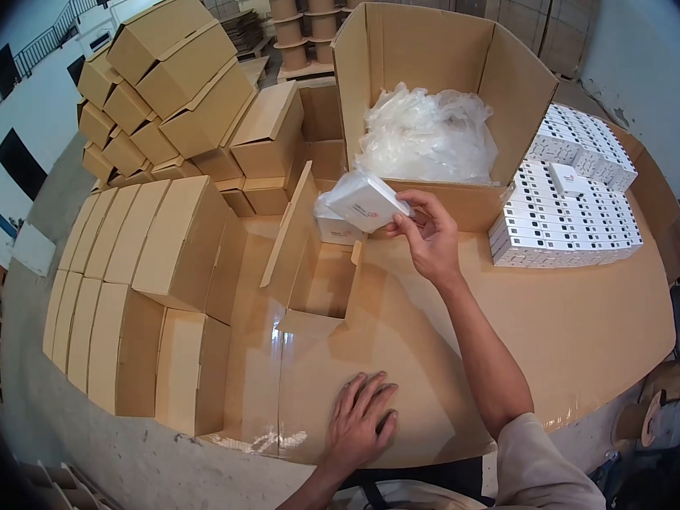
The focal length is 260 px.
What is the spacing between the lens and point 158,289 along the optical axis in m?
0.30

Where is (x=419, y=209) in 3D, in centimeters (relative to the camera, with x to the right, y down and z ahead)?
(11.7, -6.5, 36.7)

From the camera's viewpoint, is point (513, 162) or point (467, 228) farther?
point (467, 228)

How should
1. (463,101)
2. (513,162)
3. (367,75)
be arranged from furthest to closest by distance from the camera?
(367,75)
(463,101)
(513,162)

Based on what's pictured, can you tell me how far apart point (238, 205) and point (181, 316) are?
0.820ft

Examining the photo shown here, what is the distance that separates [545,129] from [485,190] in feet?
0.96

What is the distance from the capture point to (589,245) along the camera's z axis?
373 millimetres

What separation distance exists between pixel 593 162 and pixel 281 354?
2.884 feet

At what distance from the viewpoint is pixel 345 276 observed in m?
0.49

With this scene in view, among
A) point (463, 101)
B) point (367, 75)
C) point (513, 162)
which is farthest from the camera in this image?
point (367, 75)

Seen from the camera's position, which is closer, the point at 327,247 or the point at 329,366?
the point at 329,366

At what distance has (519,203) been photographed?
1.427 feet

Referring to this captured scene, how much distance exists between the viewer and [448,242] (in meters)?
0.32

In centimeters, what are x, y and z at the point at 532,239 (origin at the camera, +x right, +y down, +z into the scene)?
(36.3, -2.2, 39.6)

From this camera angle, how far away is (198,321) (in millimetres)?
372

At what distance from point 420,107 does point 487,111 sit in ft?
0.49

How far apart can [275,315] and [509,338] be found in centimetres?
44.8

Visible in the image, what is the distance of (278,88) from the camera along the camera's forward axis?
1.592 feet

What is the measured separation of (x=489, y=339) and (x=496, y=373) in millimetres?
51

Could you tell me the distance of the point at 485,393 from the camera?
28.4cm

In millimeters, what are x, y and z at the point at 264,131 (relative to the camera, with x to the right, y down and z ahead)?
(-133, -212, 404)

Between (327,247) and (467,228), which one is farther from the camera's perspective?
(327,247)

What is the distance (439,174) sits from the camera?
399mm
